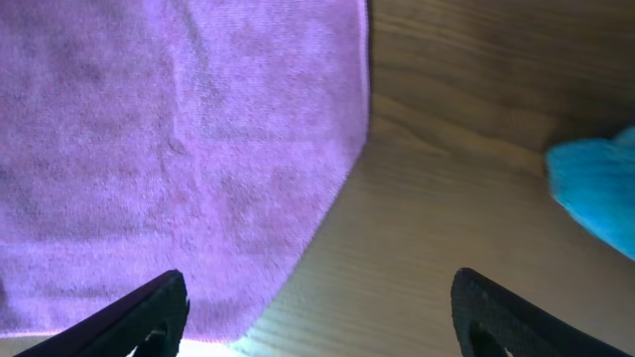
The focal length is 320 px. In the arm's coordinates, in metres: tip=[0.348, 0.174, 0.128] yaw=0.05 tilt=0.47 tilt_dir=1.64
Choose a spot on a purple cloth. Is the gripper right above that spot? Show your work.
Purple cloth: at (184, 104)
Spot straight below the gripper: (316, 232)
Gap right in the image ≈ -0.097 m
Gap up in the image ≈ 0.093 m
Image right, in the arm's axes = (cos(yaw), sin(yaw)) = (cos(0.05), sin(0.05)) = (0.999, 0.050)
Image up, in the arm's axes = (-sin(yaw), cos(yaw)) = (-0.050, 0.999)
Move = gap right × image right + gap up × image up = -0.097 × (0.999, 0.050) + 0.093 × (-0.050, 0.999) = (-0.102, 0.088) m
New position = tip + move = (0.348, 0.174) + (-0.102, 0.088) = (0.246, 0.262) m
Distance to move = √((-0.102)² + 0.088²) = 0.135 m
Lined up (within 0.02 m)? 0.135 ≥ 0.02, so no
